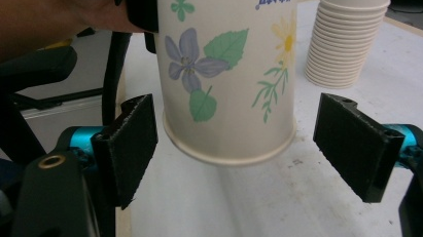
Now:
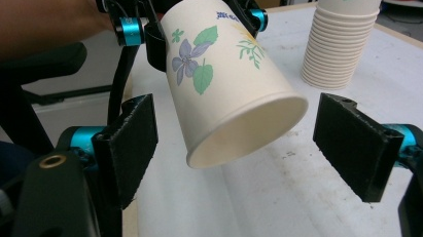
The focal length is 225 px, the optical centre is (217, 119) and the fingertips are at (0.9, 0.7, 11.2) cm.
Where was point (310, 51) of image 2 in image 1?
[314, 48]
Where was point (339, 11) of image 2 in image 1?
[345, 4]
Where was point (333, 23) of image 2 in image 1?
[340, 16]
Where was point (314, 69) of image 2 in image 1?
[319, 67]
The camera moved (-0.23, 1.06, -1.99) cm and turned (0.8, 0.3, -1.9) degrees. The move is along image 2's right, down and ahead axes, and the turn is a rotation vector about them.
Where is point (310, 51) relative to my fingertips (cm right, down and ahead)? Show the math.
Match in image 1: (314, 48)
Lens distortion: small
Without the rotation = (314, 48) rotated by (-0.8, -0.3, 1.9) degrees = (314, 55)
Disparity in x = 314 − 310 = 4 px, too small to triangulate
Depth ≈ 31.3 cm
Right of the camera ≈ 13.0 cm
Down from the camera ≈ -9.6 cm
From the fingertips = (right, down, depth) − fingertips = (13.0, -9.6, 31.3) − (0.9, 0.7, 11.2) = (12.1, -10.3, 20.1) cm
Between the fingers? no
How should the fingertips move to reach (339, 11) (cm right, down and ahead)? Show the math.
Match in image 1: (345, 4)
Lens distortion: small
Without the rotation = (345, 4) rotated by (-0.8, -0.3, 1.9) degrees = (346, 13)
Disparity in x = 346 − 339 = 7 px, too small to triangulate
Depth ≈ 25.6 cm
Right of the camera ≈ 14.0 cm
Down from the camera ≈ -12.5 cm
From the fingertips = (right, down, depth) − fingertips = (14.0, -12.5, 25.6) − (0.9, 0.7, 11.2) = (13.1, -13.2, 14.4) cm
Between the fingers? no
